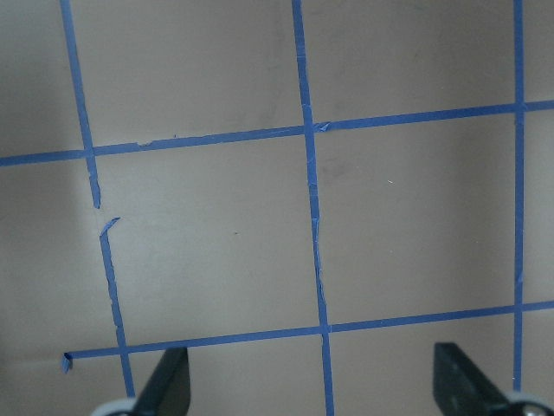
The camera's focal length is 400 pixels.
<question>Need depth of the point at (335, 122) from the camera.</question>
<answer>roughly 0.444m</answer>
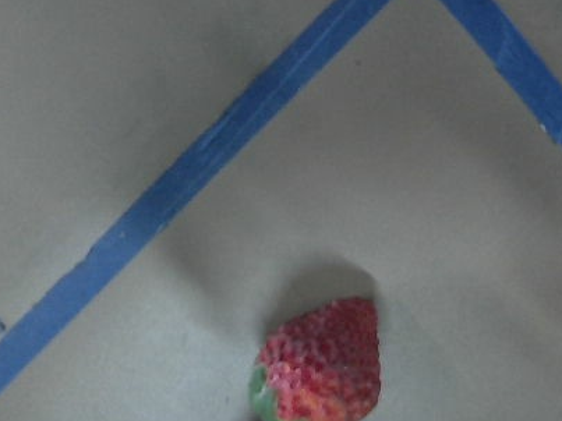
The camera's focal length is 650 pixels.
<question>Need depth of the point at (261, 94) from the camera.</question>
<answer>roughly 0.168m</answer>
